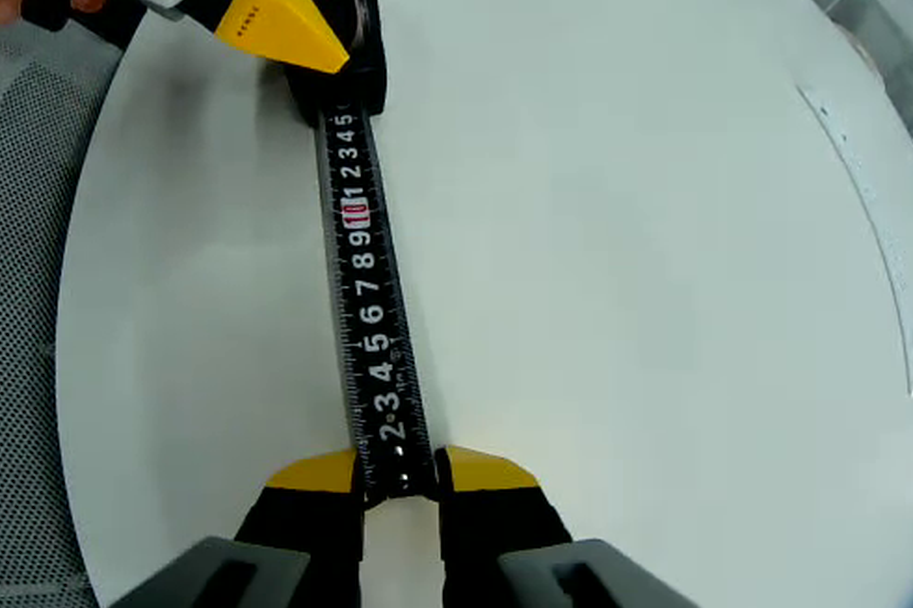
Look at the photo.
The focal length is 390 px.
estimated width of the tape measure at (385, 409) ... 2.3 centimeters.
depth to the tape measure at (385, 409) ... 11.7 centimeters.
